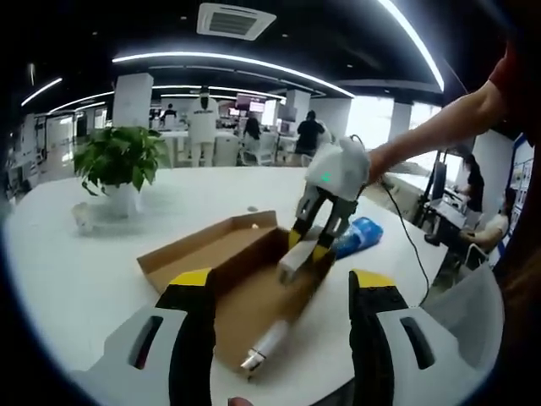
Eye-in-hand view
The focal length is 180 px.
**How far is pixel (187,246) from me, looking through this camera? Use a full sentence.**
Looking through the camera, pixel (187,246) is about 14.5 in away.

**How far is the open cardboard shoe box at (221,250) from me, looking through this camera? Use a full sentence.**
Looking through the camera, the open cardboard shoe box at (221,250) is about 13.4 in away.

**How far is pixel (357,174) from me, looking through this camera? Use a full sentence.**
Looking through the camera, pixel (357,174) is about 7.8 in away.

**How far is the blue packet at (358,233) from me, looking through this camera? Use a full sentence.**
Looking through the camera, the blue packet at (358,233) is about 19.4 in away.

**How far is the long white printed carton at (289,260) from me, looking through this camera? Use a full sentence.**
Looking through the camera, the long white printed carton at (289,260) is about 9.6 in away.

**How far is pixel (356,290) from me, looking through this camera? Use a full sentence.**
Looking through the camera, pixel (356,290) is about 3.4 in away.

